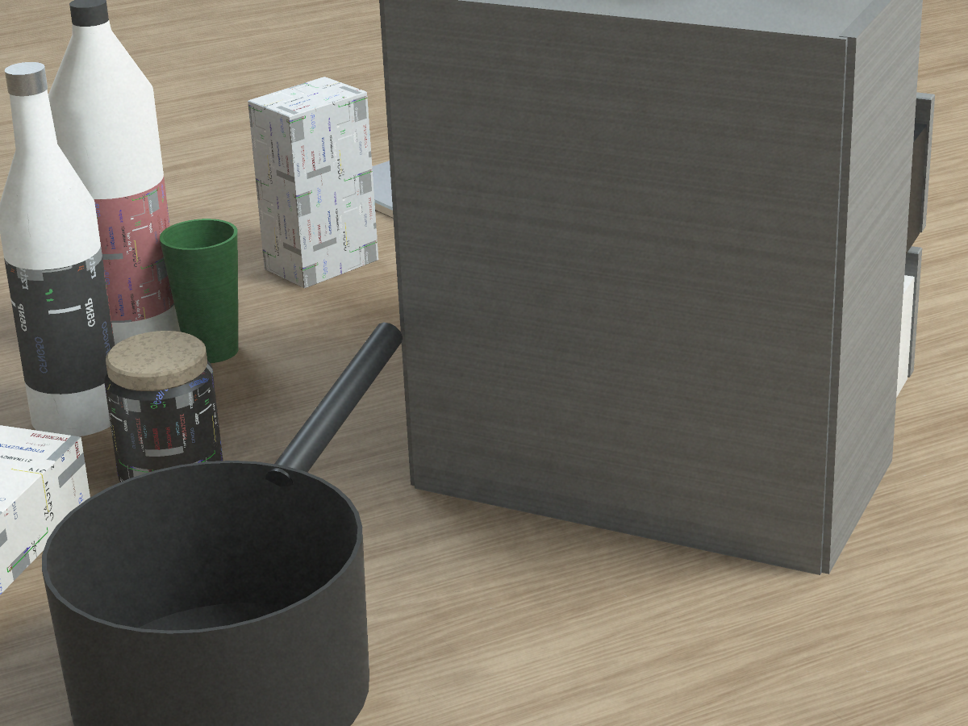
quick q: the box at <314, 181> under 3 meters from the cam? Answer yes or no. Yes.
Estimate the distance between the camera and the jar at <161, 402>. About 1.45 meters.
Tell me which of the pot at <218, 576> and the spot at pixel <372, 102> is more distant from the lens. The spot at pixel <372, 102>.
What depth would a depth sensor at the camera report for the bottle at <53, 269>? About 1.52 meters.
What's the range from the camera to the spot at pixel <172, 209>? About 2.01 meters.
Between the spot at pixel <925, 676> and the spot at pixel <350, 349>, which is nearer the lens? The spot at pixel <925, 676>.
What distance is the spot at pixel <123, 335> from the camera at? About 1.69 meters.
